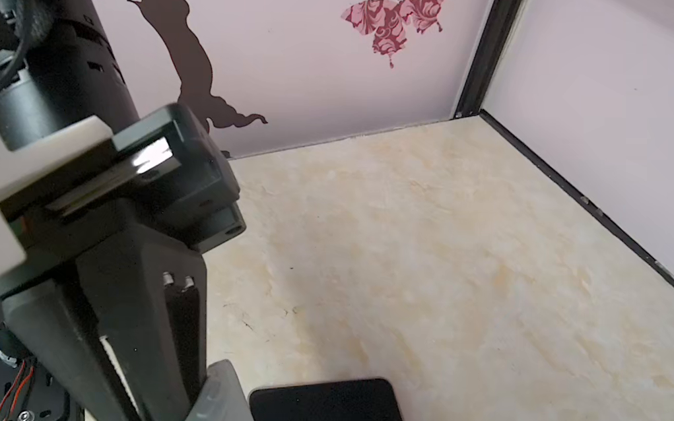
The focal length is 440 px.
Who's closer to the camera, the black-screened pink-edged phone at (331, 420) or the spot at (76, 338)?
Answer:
The spot at (76, 338)
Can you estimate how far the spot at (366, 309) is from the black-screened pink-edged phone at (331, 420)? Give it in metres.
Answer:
0.143 metres
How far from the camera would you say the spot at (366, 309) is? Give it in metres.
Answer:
0.536 metres
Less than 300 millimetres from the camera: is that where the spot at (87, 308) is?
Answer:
Yes
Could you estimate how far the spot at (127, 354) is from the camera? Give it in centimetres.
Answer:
11.8 centimetres
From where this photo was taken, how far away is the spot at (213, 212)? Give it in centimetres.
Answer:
16.4 centimetres
